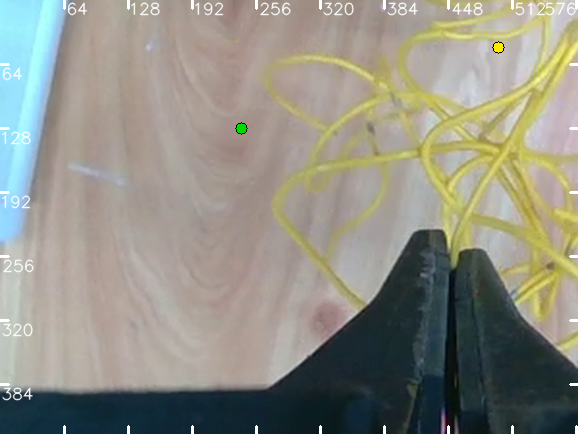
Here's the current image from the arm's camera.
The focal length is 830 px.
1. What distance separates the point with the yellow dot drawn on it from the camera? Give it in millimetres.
297 millimetres
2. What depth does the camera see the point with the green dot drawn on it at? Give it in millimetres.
322 millimetres
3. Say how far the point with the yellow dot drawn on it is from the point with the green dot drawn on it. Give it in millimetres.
101 millimetres
